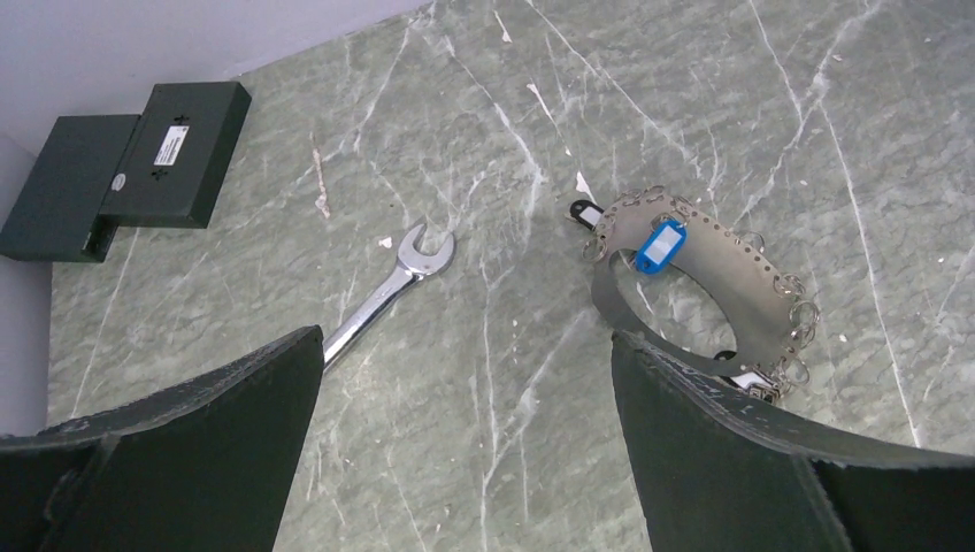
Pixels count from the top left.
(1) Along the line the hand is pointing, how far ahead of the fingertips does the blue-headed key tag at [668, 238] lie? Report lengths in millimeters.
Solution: 187
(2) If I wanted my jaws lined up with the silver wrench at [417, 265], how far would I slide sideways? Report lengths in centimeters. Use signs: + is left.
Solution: 5.3
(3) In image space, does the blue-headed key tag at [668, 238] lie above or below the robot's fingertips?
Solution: above
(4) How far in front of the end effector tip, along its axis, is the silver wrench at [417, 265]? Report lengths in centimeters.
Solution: 19.1
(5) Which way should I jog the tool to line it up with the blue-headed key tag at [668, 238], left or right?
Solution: right
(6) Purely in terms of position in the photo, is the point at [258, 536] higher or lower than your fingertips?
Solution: lower
